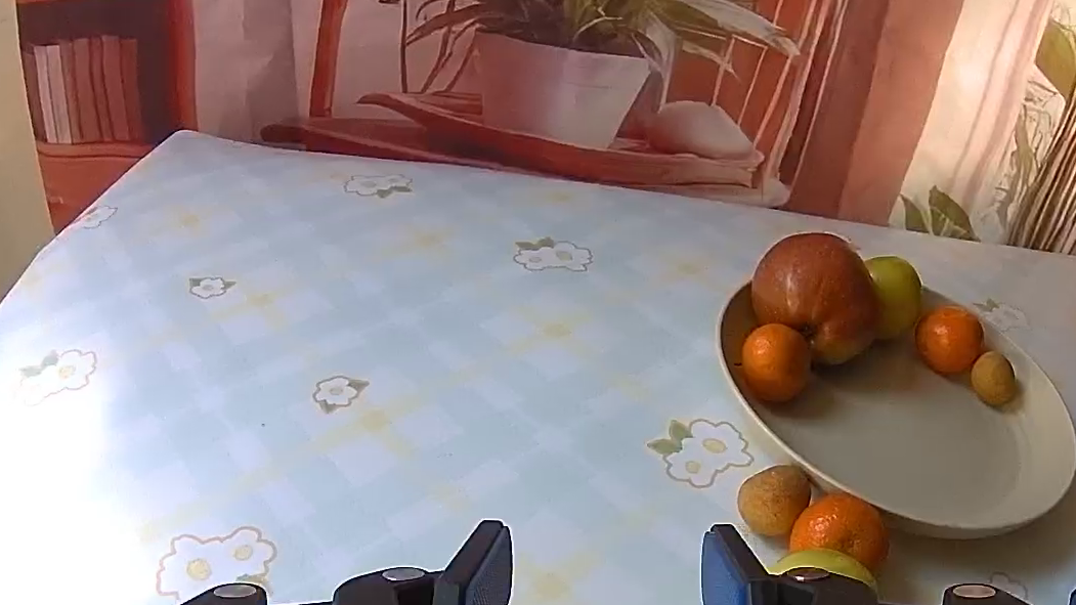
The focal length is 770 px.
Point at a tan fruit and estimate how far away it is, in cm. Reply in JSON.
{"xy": [773, 495], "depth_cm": 28.5}
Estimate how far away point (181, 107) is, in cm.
57.4
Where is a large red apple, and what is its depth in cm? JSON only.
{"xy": [813, 283], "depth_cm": 35.5}
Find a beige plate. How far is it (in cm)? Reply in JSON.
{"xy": [887, 431], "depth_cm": 35.5}
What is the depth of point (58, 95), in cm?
55.1
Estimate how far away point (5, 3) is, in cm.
58.9
